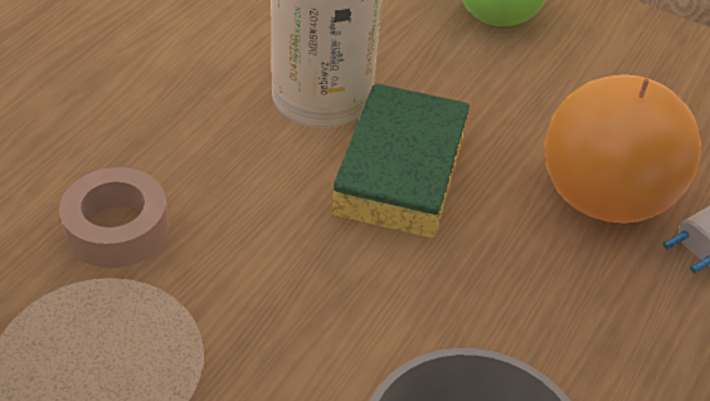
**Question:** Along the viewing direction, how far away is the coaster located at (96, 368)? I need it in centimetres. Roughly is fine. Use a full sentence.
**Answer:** From the viewpoint of this photo, the coaster located at (96, 368) is 42 cm away.

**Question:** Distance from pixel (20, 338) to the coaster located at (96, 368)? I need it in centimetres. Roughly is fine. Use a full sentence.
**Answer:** The distance from the coaster located at (96, 368) to pixel (20, 338) is 4 cm.

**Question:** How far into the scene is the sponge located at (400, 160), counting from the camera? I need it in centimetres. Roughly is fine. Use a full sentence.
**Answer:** By my estimate, the sponge located at (400, 160) is 50 cm from the camera.

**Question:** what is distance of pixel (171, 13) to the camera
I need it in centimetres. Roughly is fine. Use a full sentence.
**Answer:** In this image, the depth of pixel (171, 13) is roughly 62 cm.

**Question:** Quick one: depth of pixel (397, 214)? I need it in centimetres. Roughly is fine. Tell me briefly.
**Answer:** The range from the camera to pixel (397, 214) is 49 cm.

